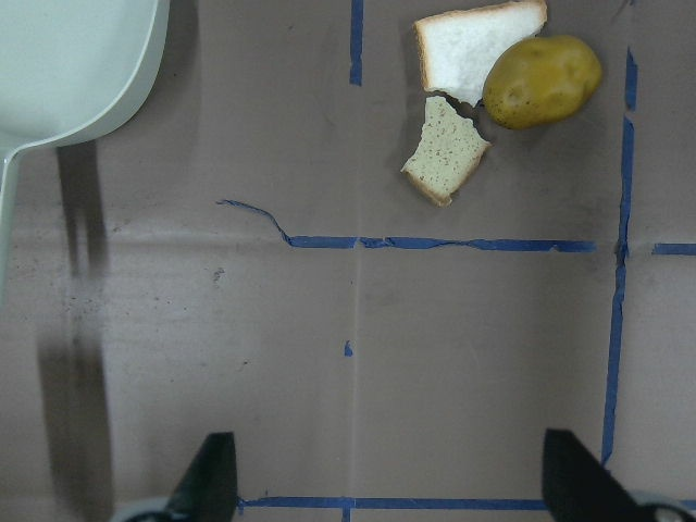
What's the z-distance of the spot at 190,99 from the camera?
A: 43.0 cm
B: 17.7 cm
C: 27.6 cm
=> A
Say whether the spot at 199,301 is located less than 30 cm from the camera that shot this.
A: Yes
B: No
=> B
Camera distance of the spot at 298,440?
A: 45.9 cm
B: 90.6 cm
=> A
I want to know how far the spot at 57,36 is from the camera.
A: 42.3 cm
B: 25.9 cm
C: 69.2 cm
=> A
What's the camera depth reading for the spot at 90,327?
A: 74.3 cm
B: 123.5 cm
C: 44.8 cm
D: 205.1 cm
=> C
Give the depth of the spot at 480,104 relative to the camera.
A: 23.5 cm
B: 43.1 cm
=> B
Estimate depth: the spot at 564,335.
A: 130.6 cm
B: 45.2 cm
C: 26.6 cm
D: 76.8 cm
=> B
